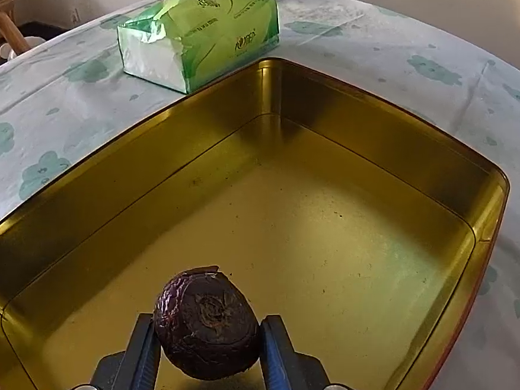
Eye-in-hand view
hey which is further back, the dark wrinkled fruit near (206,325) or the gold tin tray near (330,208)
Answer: The gold tin tray.
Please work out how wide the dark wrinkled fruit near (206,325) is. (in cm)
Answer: 3.1 cm.
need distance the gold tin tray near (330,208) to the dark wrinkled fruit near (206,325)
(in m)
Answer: 0.126 m.
